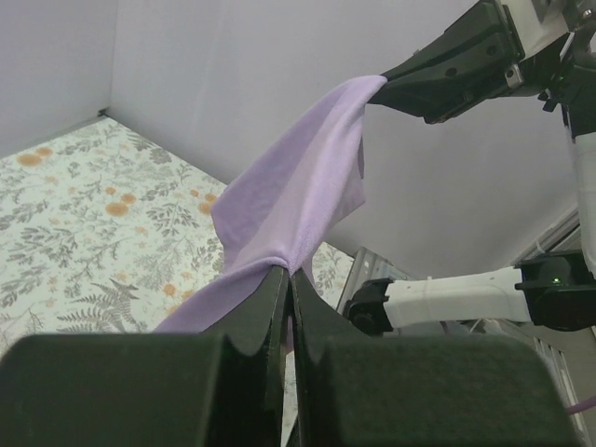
which farther the spot at (31,195) or the spot at (258,82) = The spot at (258,82)
the spot at (49,108) z-depth = 77 centimetres
viewer distance to the spot at (16,46) = 65 centimetres
the spot at (89,217) range from camera = 67 centimetres
camera range to the spot at (458,319) = 53 centimetres
depth of the spot at (26,165) = 70 centimetres
